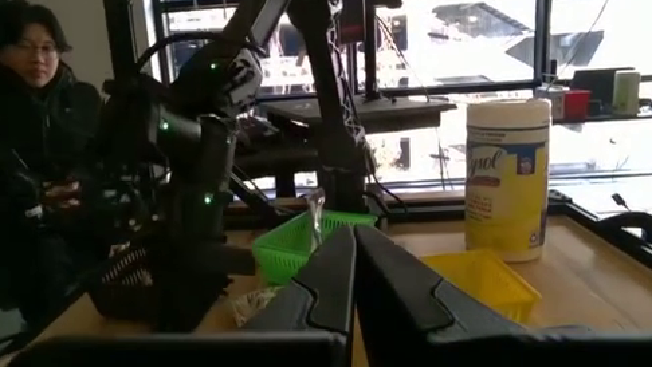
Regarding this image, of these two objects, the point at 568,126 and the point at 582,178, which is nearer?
the point at 568,126

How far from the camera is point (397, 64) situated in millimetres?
3451

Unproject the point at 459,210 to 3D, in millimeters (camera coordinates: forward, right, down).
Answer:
(747, 226, 46)

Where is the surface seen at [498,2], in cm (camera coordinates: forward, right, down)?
(325.9, 130.4, -137.8)

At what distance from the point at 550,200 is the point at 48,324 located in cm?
75.4

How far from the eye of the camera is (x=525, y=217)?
0.563 metres

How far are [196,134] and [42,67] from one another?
125.2 centimetres

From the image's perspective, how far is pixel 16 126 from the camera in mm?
1317

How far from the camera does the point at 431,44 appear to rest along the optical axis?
11.085 feet

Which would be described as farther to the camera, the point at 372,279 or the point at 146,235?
the point at 146,235

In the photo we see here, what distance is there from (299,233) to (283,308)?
0.565 m

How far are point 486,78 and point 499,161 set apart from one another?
3.109 metres

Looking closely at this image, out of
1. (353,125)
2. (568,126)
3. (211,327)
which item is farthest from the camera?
(568,126)

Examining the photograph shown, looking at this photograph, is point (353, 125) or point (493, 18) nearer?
point (353, 125)

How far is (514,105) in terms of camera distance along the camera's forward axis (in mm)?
540

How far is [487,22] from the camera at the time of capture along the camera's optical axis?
3.298 m

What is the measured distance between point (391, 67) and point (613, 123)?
5.590 feet

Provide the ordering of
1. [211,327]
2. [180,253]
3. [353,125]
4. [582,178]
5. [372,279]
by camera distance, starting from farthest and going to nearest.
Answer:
[582,178], [353,125], [211,327], [180,253], [372,279]

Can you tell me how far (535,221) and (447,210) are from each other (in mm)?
192

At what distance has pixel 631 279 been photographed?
51.8 centimetres

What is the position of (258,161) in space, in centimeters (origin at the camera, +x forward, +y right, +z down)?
(104.8, -16.4, -5.4)

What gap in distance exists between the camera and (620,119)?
2.130m

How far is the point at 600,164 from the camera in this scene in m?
3.197
